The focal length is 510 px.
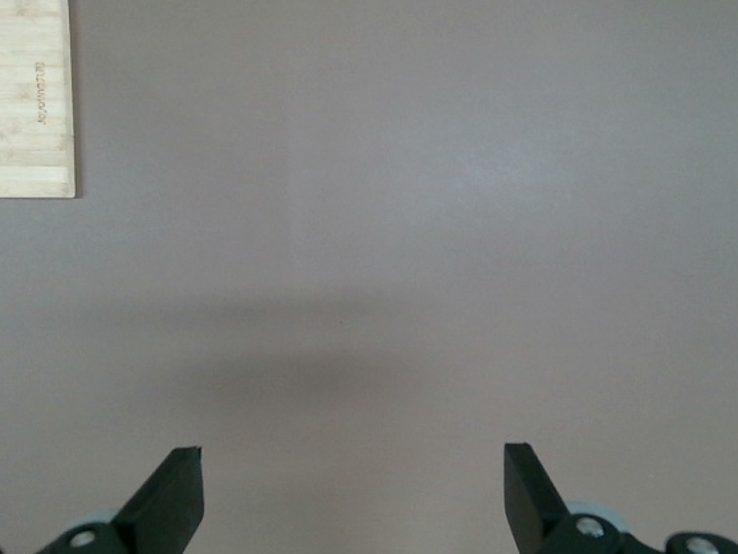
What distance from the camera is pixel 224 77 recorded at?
0.601 meters

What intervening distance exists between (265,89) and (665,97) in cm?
46.6

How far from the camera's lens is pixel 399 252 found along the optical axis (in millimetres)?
611

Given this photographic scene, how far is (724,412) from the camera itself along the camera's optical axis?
0.608 m

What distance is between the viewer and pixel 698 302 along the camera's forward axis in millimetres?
596

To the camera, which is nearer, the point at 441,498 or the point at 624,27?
the point at 624,27

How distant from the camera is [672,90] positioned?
573mm

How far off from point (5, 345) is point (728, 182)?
2.947 feet

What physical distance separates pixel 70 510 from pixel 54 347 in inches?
8.35

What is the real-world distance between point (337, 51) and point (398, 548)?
612 mm

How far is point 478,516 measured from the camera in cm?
63.9

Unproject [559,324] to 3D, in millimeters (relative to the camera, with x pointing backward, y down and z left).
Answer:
(-609, 56, -229)

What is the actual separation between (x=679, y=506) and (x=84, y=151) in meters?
0.847

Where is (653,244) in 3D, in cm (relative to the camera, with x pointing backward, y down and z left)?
(-59.2, -3.9, -33.8)

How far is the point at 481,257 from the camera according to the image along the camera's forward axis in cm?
60.6

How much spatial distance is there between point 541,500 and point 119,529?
3.69 inches

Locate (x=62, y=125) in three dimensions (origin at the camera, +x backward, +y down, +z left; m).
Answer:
(-0.605, -0.178, 0.358)

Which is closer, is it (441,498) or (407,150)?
(407,150)

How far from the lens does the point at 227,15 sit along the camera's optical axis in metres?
0.594

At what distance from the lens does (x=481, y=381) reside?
621 millimetres

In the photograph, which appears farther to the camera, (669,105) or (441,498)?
(441,498)
